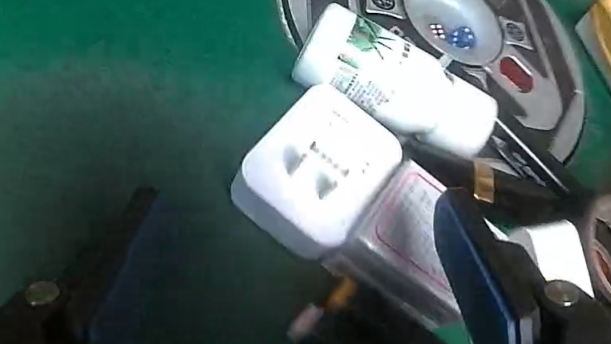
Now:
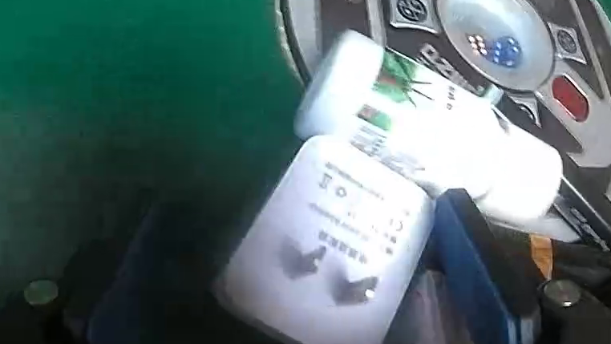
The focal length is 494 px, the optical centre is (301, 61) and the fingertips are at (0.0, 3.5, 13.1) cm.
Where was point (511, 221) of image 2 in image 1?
[454, 150]
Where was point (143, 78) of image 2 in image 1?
[174, 41]
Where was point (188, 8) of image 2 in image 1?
out of view
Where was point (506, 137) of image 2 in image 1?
[452, 86]
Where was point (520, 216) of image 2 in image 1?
[463, 146]
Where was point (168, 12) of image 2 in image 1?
out of view
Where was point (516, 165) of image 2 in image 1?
[460, 108]
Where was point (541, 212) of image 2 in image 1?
[481, 145]
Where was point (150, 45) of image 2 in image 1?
[178, 17]
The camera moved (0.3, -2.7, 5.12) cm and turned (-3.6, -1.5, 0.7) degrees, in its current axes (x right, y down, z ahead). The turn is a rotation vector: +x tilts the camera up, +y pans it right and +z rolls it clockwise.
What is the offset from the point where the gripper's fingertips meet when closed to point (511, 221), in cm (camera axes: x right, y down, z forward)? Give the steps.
Match in image 1: (454, 150)
Lens distortion: too large to triangulate
Estimated depth: about 14.0 cm
Right of the camera: about 6.6 cm
Down from the camera: about 5.1 cm
Offset = (right, down, depth) - fingertips = (6.6, 5.1, 14.0) - (0.0, 3.5, 13.1) = (6.6, 1.6, 0.9) cm
If I closed now, would that point be between the fingertips? no
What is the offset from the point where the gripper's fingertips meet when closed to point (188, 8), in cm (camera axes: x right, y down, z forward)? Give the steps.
Match in image 1: out of view, so can't triangulate
Estimated depth: about 16.8 cm
Right of the camera = (x - centre x) * depth / focal length = (188 - 301) * 16.8 / 494 = -3.8 cm
Down from the camera = (y - centre y) * depth / focal length = (8 - 61) * 16.8 / 494 = -1.8 cm
Offset = (right, down, depth) - fingertips = (-3.8, -1.8, 16.8) - (0.0, 3.5, 13.1) = (-3.8, -5.3, 3.7) cm
If I closed now, would that point be between the fingertips? no
